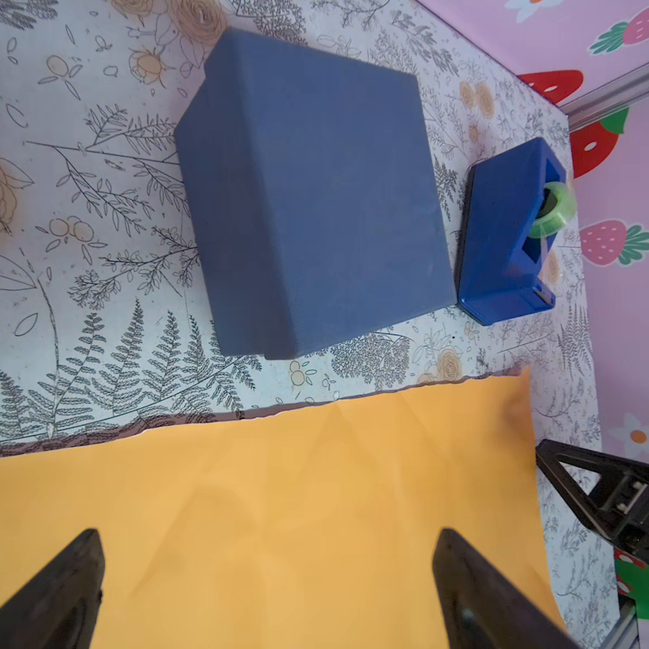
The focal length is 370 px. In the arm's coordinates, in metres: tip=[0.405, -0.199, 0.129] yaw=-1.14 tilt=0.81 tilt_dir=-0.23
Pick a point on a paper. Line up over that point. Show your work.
Paper: at (269, 525)
Going straight down, the gripper lands at: (141, 471)
Offset right in the image ≈ 0.080 m
Offset up in the image ≈ -0.039 m
Image right, in the arm's axes = (cos(yaw), sin(yaw)) = (cos(-1.14), sin(-1.14)) = (0.418, -0.909)
Image up, in the arm's axes = (-sin(yaw), cos(yaw)) = (0.909, 0.418)
Move = offset right * image right + offset up * image up = 0.080 * (0.418, -0.909) + (-0.039) * (0.909, 0.418) = (-0.002, -0.089) m
New position = tip + move = (0.405, -0.199) + (-0.002, -0.089) = (0.403, -0.288) m
Length of the move = sqrt((-0.002)^2 + (-0.089)^2) = 0.089 m
Already lined up (within 0.02 m)? 0.089 >= 0.02, so no
